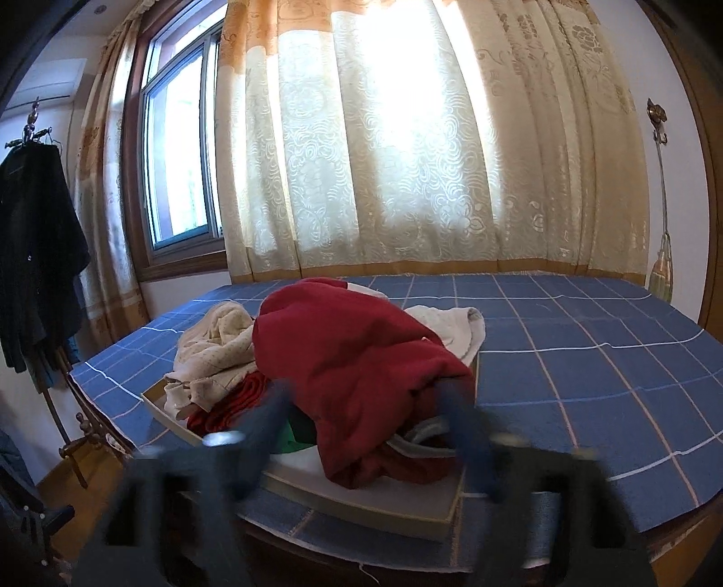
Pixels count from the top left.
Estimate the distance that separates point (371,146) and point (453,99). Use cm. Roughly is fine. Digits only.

21

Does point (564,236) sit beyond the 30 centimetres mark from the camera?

Yes

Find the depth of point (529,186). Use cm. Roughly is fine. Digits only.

44

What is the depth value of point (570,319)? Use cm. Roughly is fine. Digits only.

32

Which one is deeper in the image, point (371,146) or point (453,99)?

point (371,146)

